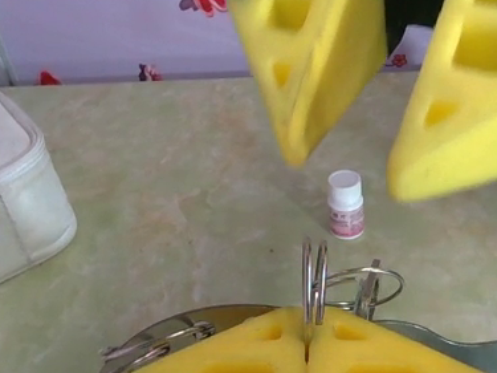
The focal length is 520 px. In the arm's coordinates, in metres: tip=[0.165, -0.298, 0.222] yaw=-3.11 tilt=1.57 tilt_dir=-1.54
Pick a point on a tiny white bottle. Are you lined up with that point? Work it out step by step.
Tiny white bottle: pixel (346, 185)
Spot straight below the gripper: below the picture
Gap right in the picture ≈ 0.010 m
Gap up in the picture ≈ 0.264 m
Picture right, in the arm's axes = (cos(yaw), sin(yaw)) = (cos(-3.11), sin(-3.11)) = (-1.000, -0.032)
Picture up, in the arm's axes = (-sin(yaw), cos(yaw)) = (0.032, -1.000)
Move = gap right * picture right + gap up * picture up = 0.010 * (-1.000, -0.032) + 0.264 * (0.032, -1.000) = (-0.002, -0.264) m
New position = tip + move = (0.165, -0.298) + (-0.002, -0.264) = (0.163, -0.562) m
Length of the move = sqrt((-0.002)^2 + (-0.264)^2) = 0.264 m
Lined up (within 0.02 m)? 0.264 >= 0.02, so no
